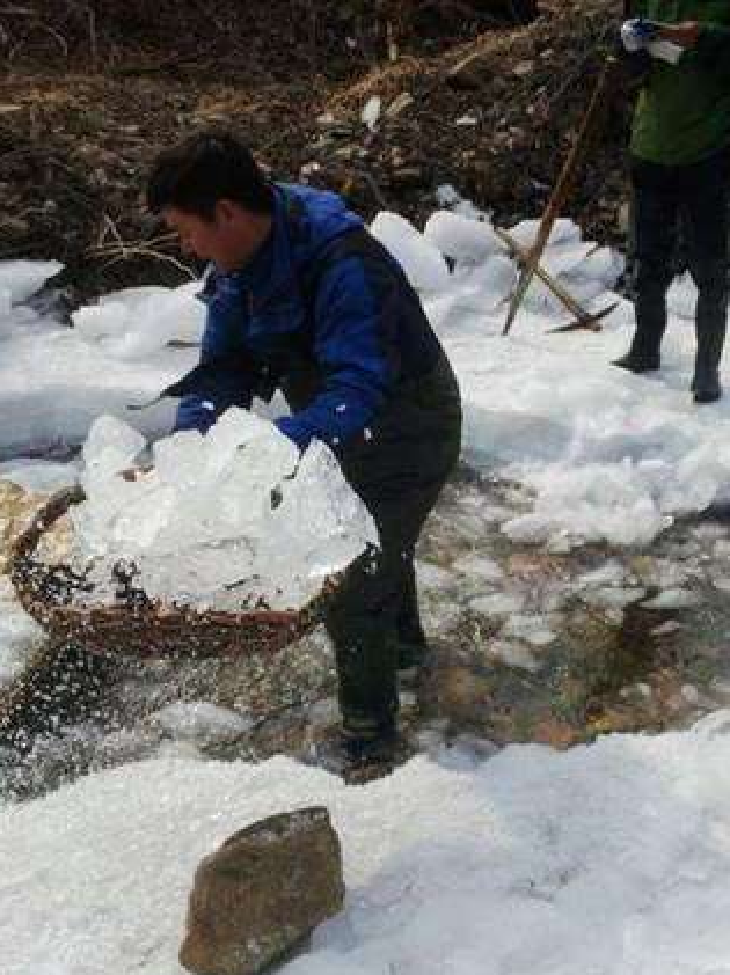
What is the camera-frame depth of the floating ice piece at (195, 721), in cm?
326.4
